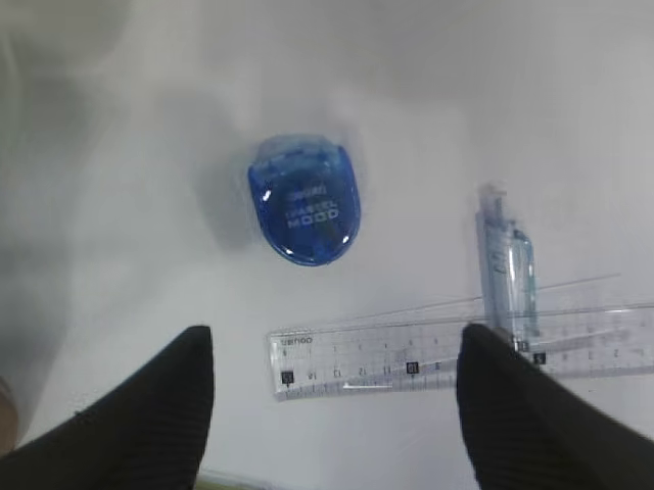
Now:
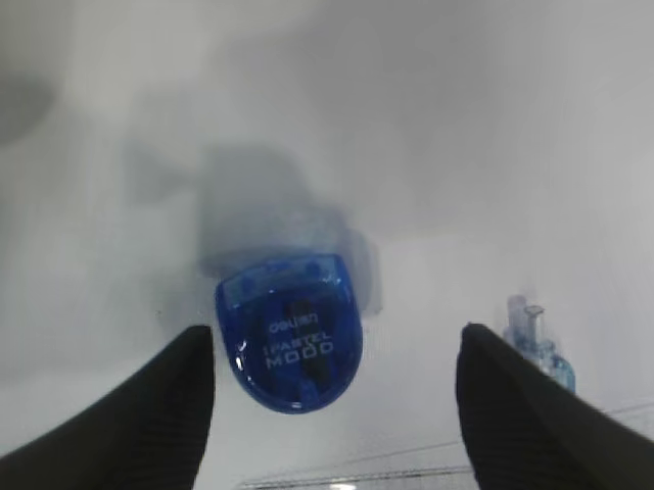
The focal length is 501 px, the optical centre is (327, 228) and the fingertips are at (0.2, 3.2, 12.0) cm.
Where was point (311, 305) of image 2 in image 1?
[320, 180]
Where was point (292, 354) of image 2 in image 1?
[307, 218]
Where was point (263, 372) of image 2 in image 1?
[285, 231]
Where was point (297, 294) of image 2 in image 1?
[310, 173]
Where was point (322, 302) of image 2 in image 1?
[329, 179]
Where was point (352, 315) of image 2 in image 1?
[352, 191]
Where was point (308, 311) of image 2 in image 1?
[318, 184]
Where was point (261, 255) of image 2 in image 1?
[281, 144]
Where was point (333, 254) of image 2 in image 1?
[337, 145]
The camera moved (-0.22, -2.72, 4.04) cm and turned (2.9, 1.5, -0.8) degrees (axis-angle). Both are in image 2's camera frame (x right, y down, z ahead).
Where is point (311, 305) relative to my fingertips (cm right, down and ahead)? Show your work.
In image 1: (320, 180)
Lens distortion: small
Without the rotation = (320, 180) rotated by (-2.9, -1.5, 0.8) degrees = (307, 205)
Parallax in y = 205 - 305 = -100 px
Pixels from centre = 205 - 228 = -23 px
Depth = (focal length * move down - pixels from centre * move ahead) / parallax = (501 * (-2.72) - (-23) * 4.04) / (-100) = (-1362.72 - (-92.92)) / (-100) = -1269.8 / (-100) = 12.7 cm
Right of the camera = (x - centre x) * depth / focal length = (311 - 327) * 12.7 / 501 = -0.4 cm
Down from the camera = (y - centre y) * depth / focal length = (305 - 228) * 12.7 / 501 = 2.0 cm
From the fingertips = (right, down, depth) - fingertips = (-0.4, 2.0, 12.7) - (0.2, 3.2, 12.0) = (-0.6, -1.2, 0.7) cm
Between the fingers? maybe
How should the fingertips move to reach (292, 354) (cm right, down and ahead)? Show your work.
In image 1: (307, 218)
Lens distortion: small
Without the rotation = (307, 218) rotated by (-2.9, -1.5, 0.8) degrees = (294, 243)
Parallax in y = 243 - 354 = -111 px
Pixels from centre = 243 - 228 = 15 px
Depth = (focal length * move down - pixels from centre * move ahead) / parallax = (501 * (-2.72) - 15 * 4.04) / (-111) = (-1362.72 - 60.6) / (-111) = -1423.32 / (-111) = 12.8 cm
Right of the camera = (x - centre x) * depth / focal length = (292 - 327) * 12.8 / 501 = -0.9 cm
Down from the camera = (y - centre y) * depth / focal length = (354 - 228) * 12.8 / 501 = 3.2 cm
From the fingertips = (right, down, depth) - fingertips = (-0.9, 3.2, 12.8) - (0.2, 3.2, 12.0) = (-1.1, 0.0, 0.8) cm
Between the fingers? maybe
